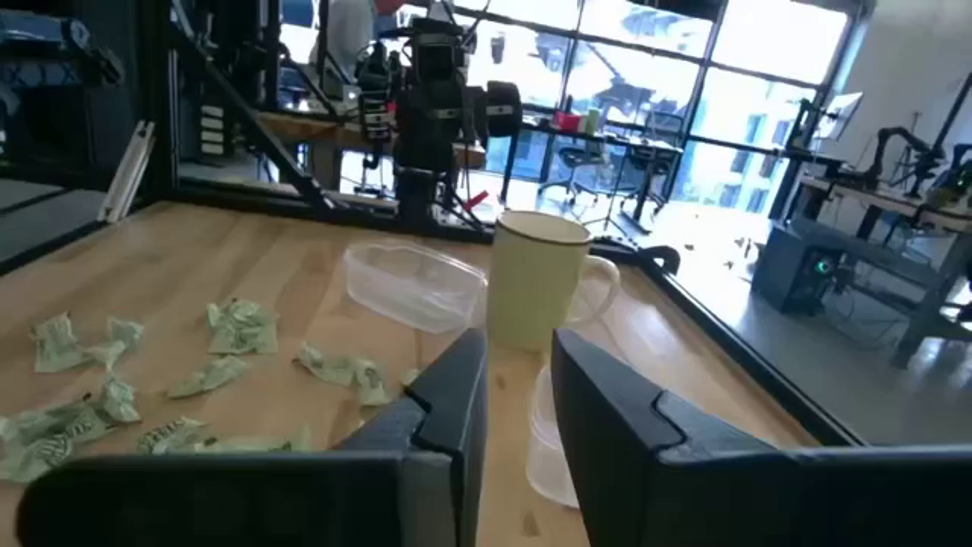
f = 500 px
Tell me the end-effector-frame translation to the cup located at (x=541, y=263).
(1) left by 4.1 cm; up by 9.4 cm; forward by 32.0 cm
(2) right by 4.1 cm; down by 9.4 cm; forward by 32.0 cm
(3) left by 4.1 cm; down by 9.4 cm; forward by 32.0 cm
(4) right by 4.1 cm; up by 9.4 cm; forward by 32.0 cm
2
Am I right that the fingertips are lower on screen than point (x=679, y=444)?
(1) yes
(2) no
2
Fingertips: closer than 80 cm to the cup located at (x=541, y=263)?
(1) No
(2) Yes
2
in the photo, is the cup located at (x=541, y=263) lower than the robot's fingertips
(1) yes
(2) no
2
